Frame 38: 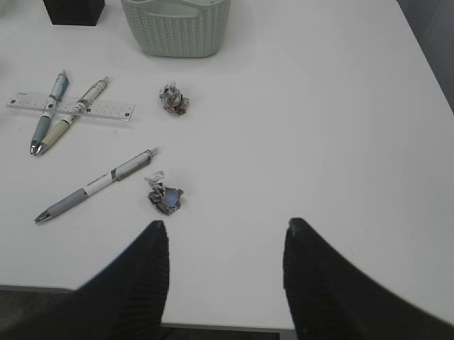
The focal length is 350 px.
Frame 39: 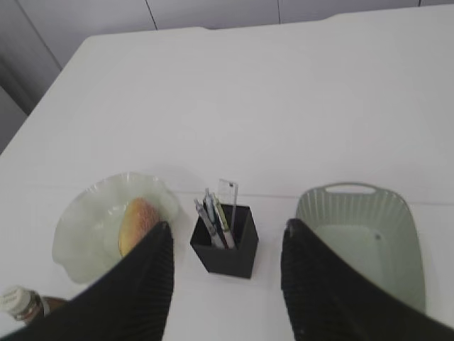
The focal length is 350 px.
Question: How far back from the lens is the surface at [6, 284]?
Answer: About 631 mm

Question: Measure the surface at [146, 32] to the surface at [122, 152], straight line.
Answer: About 509 mm

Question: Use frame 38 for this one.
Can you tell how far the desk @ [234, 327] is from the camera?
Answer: About 311 mm

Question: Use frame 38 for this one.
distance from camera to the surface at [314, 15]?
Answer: About 614 mm

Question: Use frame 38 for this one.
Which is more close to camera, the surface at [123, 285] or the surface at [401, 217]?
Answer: The surface at [123, 285]

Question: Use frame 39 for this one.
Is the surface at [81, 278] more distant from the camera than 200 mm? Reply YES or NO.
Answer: YES

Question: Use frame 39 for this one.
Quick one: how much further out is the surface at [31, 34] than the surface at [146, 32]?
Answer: About 176 mm

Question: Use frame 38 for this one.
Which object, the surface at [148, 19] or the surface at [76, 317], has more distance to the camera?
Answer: The surface at [148, 19]

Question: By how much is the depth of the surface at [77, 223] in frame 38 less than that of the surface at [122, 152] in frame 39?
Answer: 422 mm

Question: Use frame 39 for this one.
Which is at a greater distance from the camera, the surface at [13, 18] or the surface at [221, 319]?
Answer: The surface at [13, 18]

